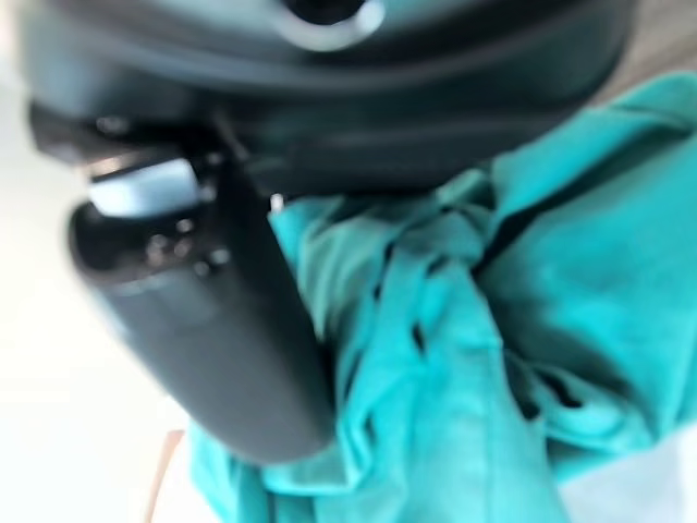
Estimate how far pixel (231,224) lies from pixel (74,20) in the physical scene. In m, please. Close to 0.035 m.
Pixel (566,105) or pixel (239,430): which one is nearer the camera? Pixel (566,105) is nearer the lens.
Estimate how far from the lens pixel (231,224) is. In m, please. Maybe 0.062 m.
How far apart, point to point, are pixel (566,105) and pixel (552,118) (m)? roughly 0.003 m
